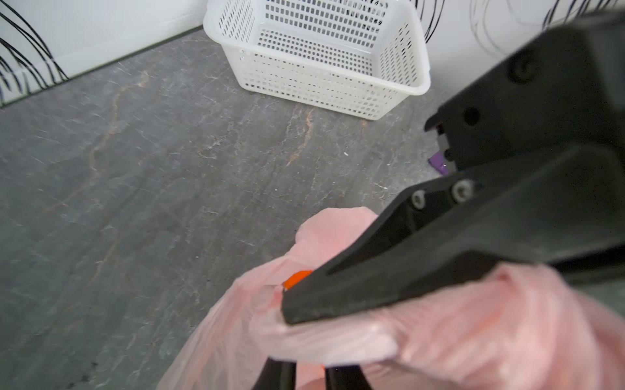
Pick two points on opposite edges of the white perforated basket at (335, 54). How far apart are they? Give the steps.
Real span: about 32.8 cm
Edge pixels: (228, 59), (428, 59)
Apparent span = 428 - 228 = 200 px
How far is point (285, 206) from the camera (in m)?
0.333
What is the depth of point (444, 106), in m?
0.090
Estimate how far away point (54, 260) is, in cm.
25.1
